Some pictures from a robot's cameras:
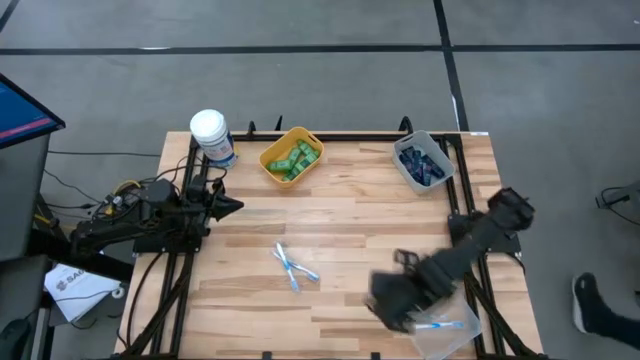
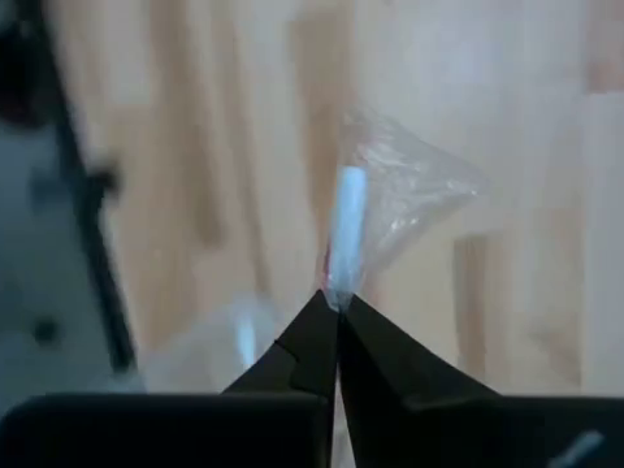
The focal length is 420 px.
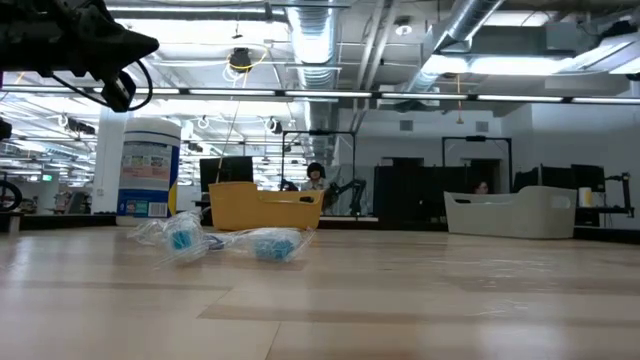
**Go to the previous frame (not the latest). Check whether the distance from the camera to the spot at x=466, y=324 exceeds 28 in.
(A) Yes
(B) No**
B

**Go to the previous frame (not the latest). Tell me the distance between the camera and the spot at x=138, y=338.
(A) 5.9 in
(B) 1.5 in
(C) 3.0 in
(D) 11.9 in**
D

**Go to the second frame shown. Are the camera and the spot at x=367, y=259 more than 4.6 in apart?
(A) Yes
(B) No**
A

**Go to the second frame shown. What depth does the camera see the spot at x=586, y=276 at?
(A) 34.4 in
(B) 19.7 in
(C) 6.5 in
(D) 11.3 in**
D

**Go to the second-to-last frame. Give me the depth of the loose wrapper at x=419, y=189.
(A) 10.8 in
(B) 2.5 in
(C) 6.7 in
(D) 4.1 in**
A

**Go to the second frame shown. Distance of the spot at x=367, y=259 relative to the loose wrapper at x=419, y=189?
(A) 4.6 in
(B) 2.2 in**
B

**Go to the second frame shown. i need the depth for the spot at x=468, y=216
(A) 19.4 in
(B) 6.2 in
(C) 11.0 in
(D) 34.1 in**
C

